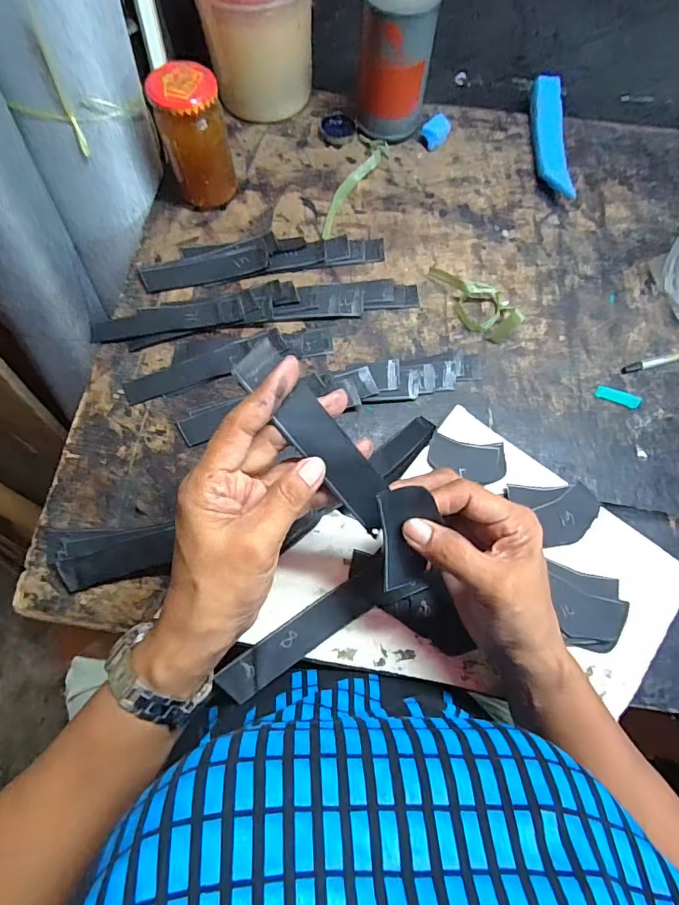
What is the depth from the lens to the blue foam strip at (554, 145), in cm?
52.2
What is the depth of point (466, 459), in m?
0.373
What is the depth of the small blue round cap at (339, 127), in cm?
53.1
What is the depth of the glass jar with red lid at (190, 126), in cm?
44.9
